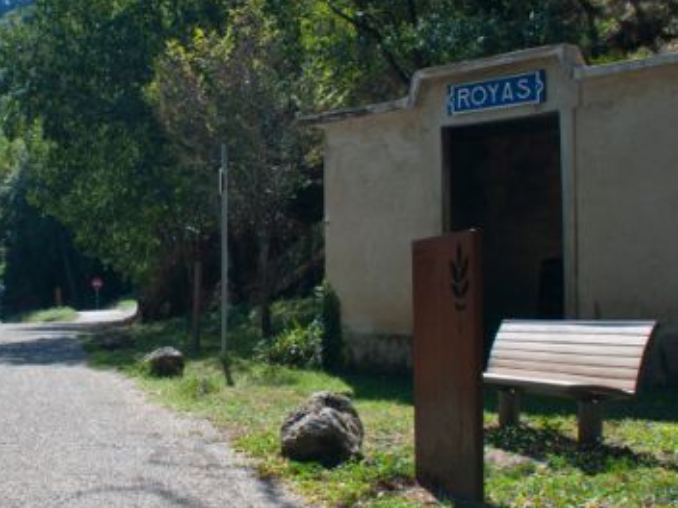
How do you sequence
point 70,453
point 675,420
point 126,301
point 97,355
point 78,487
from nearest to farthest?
point 78,487
point 70,453
point 675,420
point 97,355
point 126,301

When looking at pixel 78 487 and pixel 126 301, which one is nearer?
pixel 78 487

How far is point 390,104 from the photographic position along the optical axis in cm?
1397

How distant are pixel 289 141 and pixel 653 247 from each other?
7.37 m

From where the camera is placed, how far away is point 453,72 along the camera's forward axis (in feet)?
43.3

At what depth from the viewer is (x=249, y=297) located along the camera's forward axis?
2995cm

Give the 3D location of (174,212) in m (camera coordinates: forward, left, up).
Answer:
(23.76, 3.90, 0.98)

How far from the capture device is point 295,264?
27.5 metres

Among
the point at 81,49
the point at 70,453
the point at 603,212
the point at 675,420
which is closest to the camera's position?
the point at 70,453

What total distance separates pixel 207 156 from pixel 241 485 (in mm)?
11460

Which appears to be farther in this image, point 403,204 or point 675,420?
point 403,204

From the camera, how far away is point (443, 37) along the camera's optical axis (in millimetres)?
19836

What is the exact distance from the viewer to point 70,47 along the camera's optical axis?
2555 centimetres

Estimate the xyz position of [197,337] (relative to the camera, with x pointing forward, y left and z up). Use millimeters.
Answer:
(19494, 2745, -1621)

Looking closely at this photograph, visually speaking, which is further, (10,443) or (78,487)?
(10,443)

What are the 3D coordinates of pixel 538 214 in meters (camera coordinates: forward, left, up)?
(17.57, -3.24, 0.67)

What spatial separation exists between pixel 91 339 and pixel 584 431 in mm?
18435

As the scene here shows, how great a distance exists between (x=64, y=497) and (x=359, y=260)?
8.26 meters

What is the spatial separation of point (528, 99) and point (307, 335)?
4984 mm

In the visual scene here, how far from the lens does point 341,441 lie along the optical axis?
7708 mm

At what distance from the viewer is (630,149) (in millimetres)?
12177

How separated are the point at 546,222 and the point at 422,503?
1159 cm

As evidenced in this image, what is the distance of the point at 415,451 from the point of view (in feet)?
24.3
